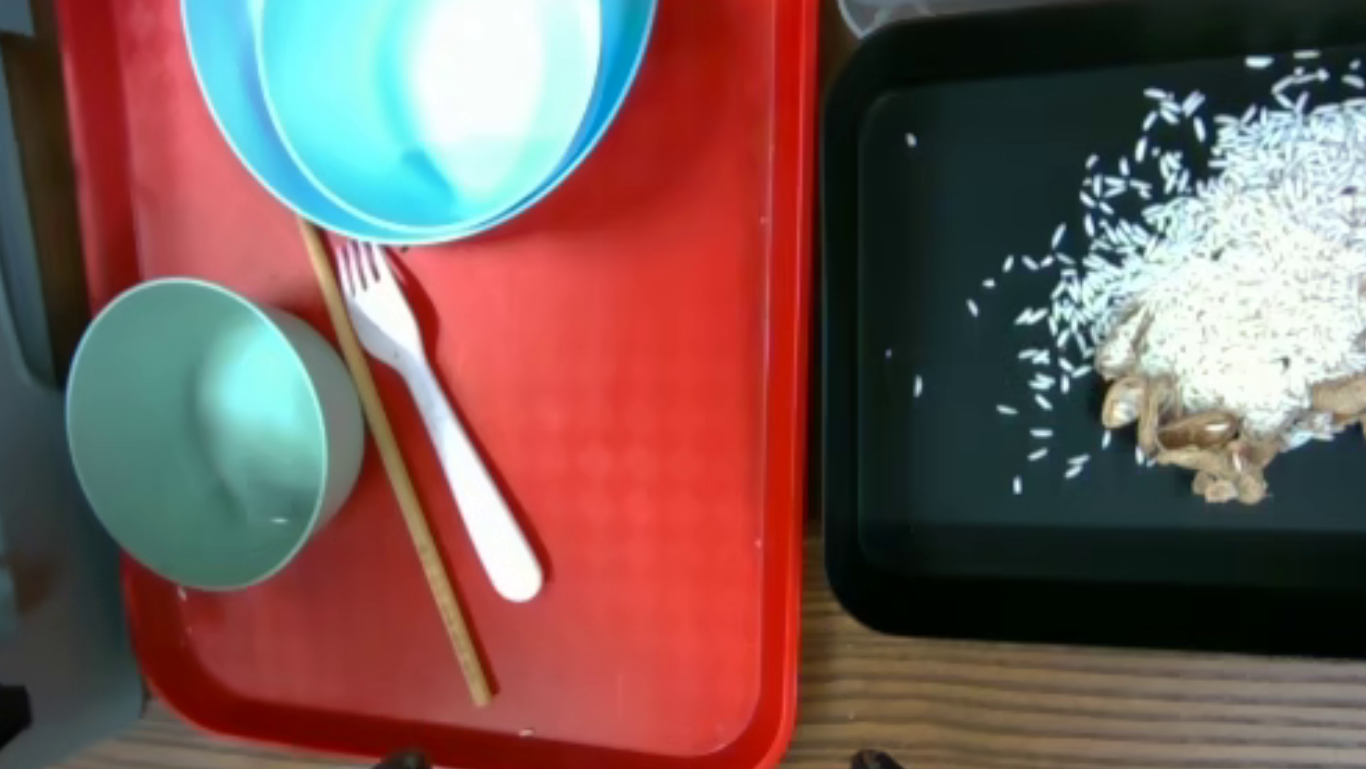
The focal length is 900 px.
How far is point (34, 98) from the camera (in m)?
0.381
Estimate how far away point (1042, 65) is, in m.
0.279
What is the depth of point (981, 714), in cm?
32.8
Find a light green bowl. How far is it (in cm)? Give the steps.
Position in the image: (212, 395)
Opposite edges: (71, 382), (345, 495)
Span in pixels = √((345 - 71)² + (495 - 382)²) = 296 px
Actual span ≈ 11.5 cm
Depth = focal length × actual span / span in pixels = 900 × 11.5 / 296 = 35.0 cm
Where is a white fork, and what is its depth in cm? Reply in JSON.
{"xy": [384, 320], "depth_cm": 35.0}
